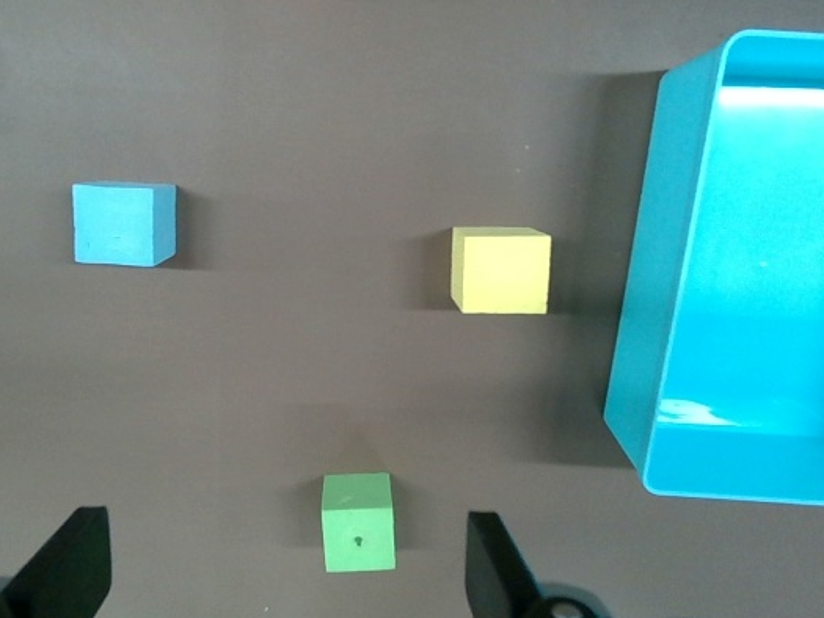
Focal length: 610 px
Would the blue cube at [126, 221] have a bigger row number than the green cube at [358, 527] in an image array where row 0 is the top?
No

Suppose the image were accidentally flipped horizontally. Would the green cube at [358, 527] then show up to the right or left of the blue cube at [126, 221]?
Left

Which would survive longer if the image were gradually cropped from the left: the green cube at [358, 527] or the blue cube at [126, 221]?
The green cube

